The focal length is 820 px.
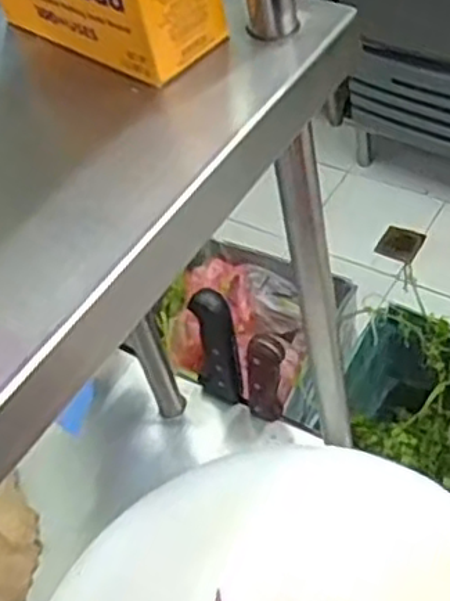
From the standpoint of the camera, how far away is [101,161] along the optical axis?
34.8 centimetres

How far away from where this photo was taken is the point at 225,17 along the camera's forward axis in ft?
1.28

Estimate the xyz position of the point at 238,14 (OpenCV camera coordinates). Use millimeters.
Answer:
(7, -139, 391)

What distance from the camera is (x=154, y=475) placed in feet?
2.69

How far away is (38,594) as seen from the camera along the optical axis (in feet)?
2.45

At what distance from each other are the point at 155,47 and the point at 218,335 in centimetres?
41.8

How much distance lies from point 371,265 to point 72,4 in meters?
1.65

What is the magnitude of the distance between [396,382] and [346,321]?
13.3 cm

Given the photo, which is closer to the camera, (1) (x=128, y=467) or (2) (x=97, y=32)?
(2) (x=97, y=32)

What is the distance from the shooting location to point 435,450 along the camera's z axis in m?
1.19

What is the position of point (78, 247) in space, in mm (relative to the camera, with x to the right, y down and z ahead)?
(-54, -21, 315)

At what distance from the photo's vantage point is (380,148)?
2.31 m

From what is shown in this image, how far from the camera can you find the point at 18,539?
765mm

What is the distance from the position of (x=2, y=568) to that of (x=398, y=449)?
57.3cm

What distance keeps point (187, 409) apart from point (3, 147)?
15.54 inches

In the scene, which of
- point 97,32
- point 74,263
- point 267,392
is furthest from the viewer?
point 267,392

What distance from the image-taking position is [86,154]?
0.51 metres

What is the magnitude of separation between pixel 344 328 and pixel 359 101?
3.210 ft

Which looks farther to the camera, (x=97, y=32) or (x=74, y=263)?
(x=97, y=32)

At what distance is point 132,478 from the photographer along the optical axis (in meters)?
0.81

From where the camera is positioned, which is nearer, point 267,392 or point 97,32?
point 97,32

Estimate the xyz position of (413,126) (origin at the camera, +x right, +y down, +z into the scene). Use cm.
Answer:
(45.9, -42.5, 193.1)

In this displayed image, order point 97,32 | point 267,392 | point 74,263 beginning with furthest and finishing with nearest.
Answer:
point 267,392 → point 97,32 → point 74,263
